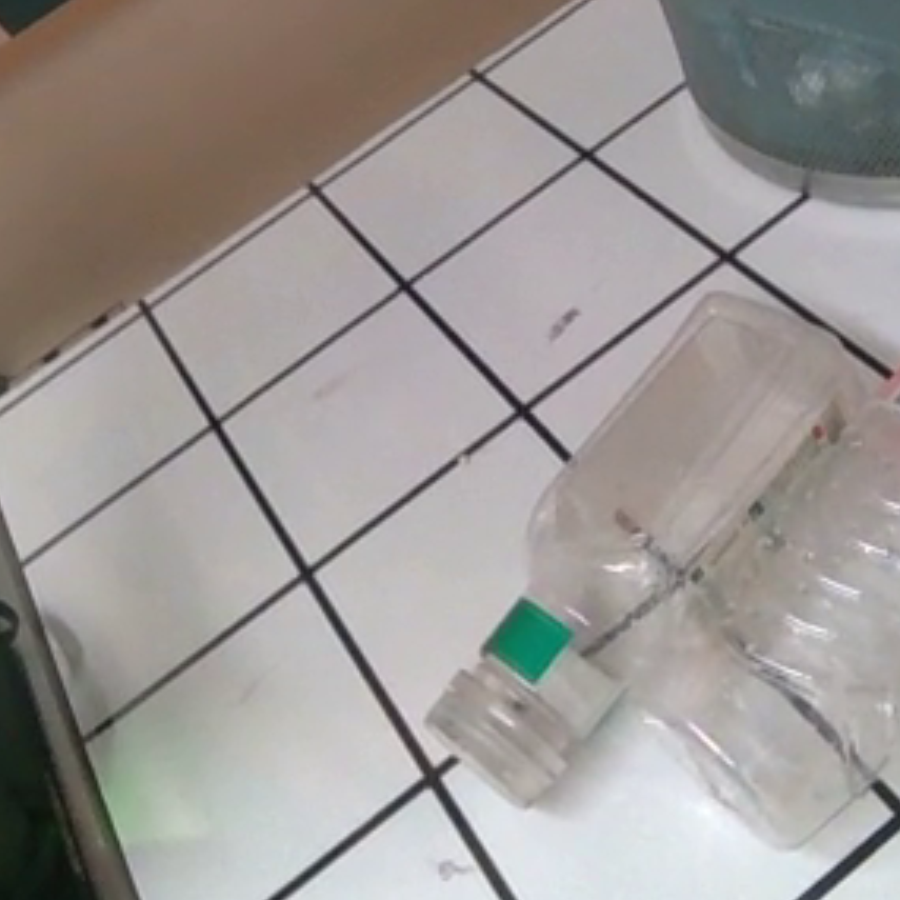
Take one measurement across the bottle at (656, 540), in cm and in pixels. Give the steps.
Real size ~ 16.1 cm
Opposite edges: (521, 803), (775, 311)
Size in pixels = sqrt((775 - 521)**2 + (803 - 311)**2) = 554 px
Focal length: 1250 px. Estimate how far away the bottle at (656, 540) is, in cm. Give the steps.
Distance = focal length * real size / size in pixels = 1250 * 16.1 / 554 = 36.3 cm
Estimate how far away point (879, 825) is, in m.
0.331
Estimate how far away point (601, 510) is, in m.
0.358
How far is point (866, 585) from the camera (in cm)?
33.8
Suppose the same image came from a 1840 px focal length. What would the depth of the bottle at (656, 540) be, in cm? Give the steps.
Distance = focal length * real size / size in pixels = 1840 * 16.1 / 554 = 53.5 cm
